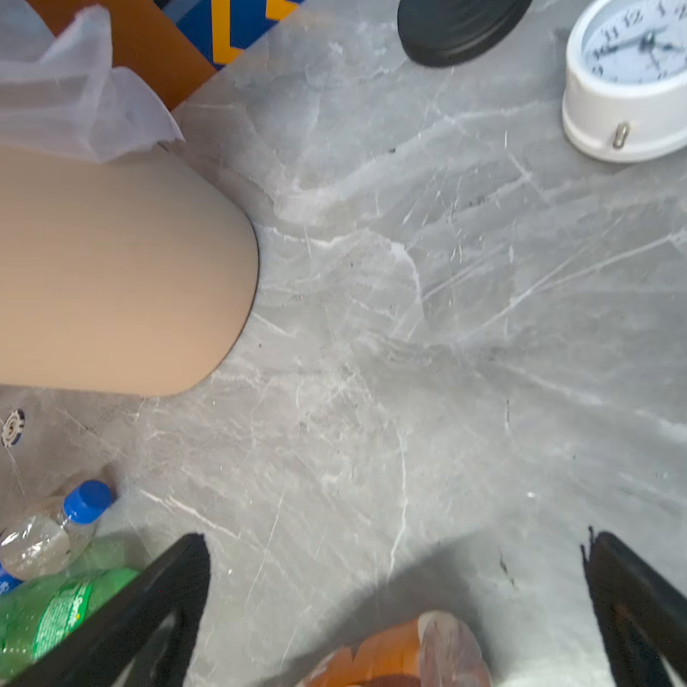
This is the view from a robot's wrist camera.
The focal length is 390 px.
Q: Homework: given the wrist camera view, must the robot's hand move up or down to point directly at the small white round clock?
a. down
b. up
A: b
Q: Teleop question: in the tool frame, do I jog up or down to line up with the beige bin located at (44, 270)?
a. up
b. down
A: a
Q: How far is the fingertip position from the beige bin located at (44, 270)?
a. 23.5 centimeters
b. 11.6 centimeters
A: a
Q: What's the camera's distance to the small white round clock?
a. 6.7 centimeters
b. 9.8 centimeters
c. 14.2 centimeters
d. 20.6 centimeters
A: d
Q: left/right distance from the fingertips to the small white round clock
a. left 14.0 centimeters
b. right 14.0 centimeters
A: b
